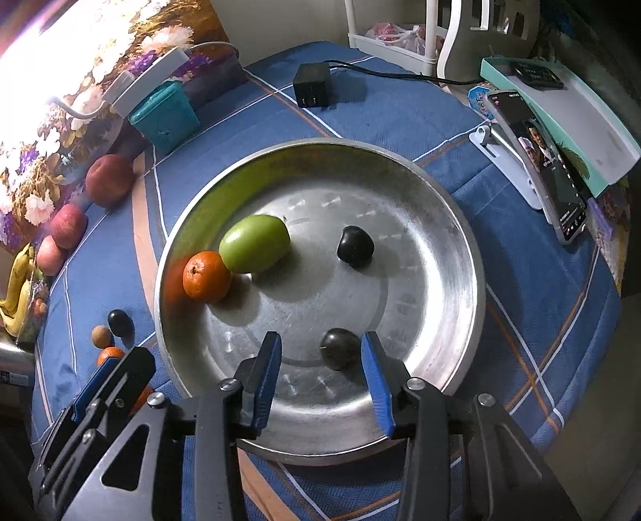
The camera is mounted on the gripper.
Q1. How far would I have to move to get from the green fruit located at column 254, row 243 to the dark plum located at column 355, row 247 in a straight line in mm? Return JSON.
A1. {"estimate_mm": 67}

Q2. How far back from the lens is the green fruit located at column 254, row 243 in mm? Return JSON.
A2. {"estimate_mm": 157}

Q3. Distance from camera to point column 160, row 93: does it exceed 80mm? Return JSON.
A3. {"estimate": true}

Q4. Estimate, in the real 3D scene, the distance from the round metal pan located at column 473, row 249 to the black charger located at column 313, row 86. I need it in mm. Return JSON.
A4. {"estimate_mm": 235}

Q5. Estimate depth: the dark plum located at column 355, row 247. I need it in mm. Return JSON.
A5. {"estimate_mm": 161}

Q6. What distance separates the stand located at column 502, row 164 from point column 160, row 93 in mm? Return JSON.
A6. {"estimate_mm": 408}

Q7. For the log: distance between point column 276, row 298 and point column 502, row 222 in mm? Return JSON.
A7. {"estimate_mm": 203}

